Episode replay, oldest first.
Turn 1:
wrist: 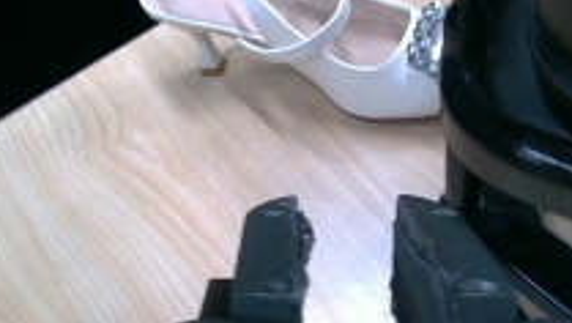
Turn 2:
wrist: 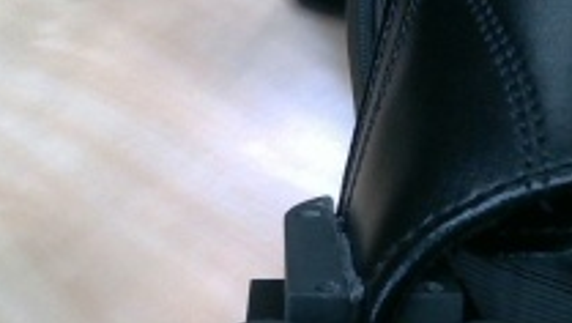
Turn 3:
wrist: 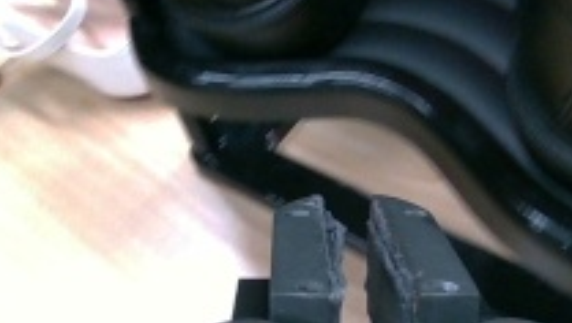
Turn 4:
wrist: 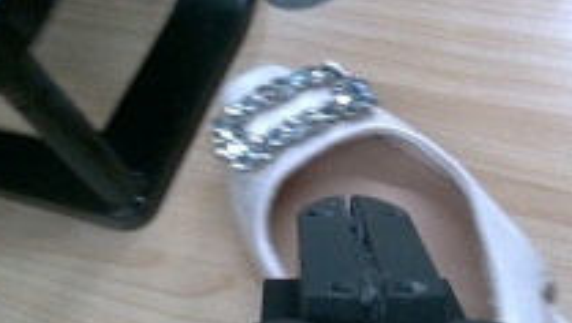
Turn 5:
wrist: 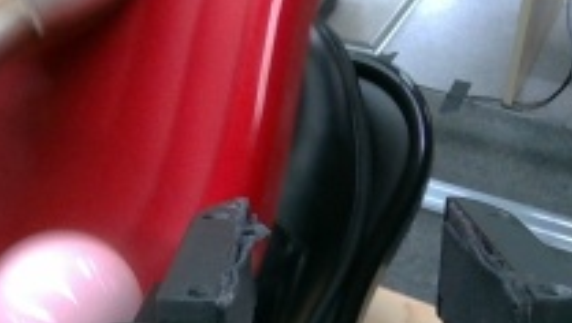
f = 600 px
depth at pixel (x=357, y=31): 75.7 inches
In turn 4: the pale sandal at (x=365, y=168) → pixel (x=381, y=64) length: 3.1 inches
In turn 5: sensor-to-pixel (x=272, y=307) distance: 10.7 inches
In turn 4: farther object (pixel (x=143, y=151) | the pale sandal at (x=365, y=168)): pixel (x=143, y=151)
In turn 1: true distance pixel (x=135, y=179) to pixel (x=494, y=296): 12.7 inches
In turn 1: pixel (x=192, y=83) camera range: 16.4 inches
